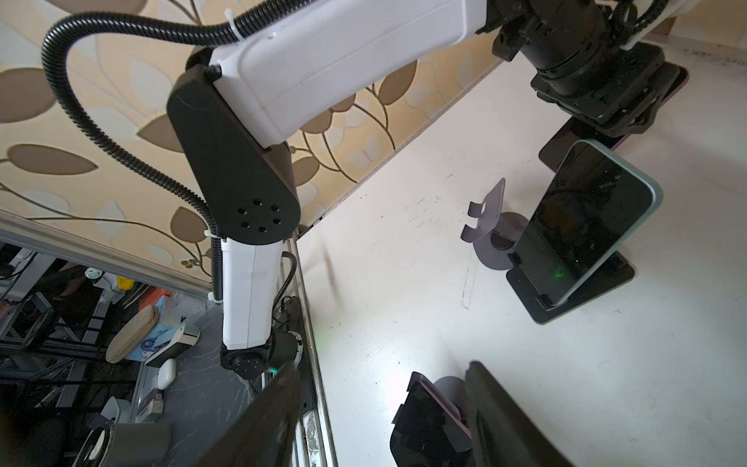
left or right from the jaws to the phone at column 600, row 198: Right.
gripper-frame up/down to the phone at column 600, row 198: 1.7 cm up.
forward fingertip travel left to the phone at column 600, row 198: 12.8 cm.
